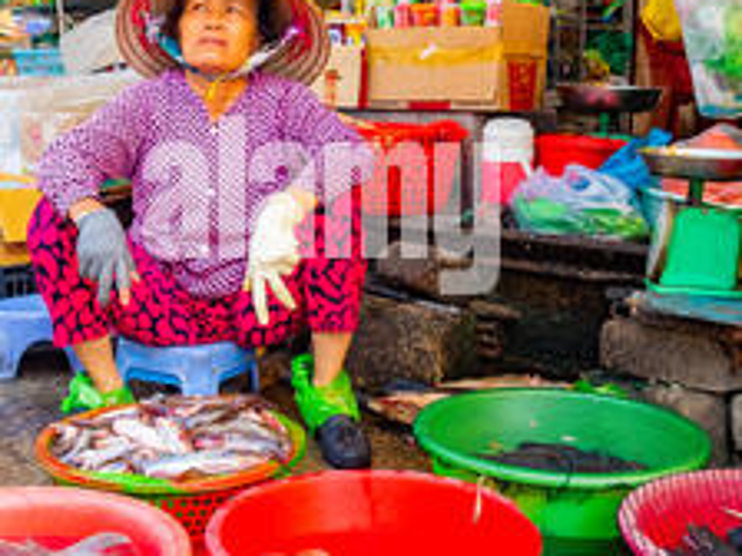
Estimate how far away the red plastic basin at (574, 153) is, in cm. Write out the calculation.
Edges: (534, 143), (626, 143)
Real span ~ 36.5 cm
Span in pixels = 626 - 534 = 92 px
Focal length ~ 1050 px
Depth = focal length * real span / span in pixels = 1050 * 36.5 / 92 = 416.6 cm
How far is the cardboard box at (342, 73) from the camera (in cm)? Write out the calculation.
Edges: (347, 43), (347, 110)
Real span ~ 30.5 cm
Span in pixels = 110 - 43 = 67 px
Depth = focal length * real span / span in pixels = 1050 * 30.5 / 67 = 478.0 cm
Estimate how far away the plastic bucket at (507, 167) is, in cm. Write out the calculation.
Edges: (504, 116), (504, 206)
Real span ~ 35.1 cm
Span in pixels = 206 - 116 = 90 px
Depth = focal length * real span / span in pixels = 1050 * 35.1 / 90 = 409.5 cm
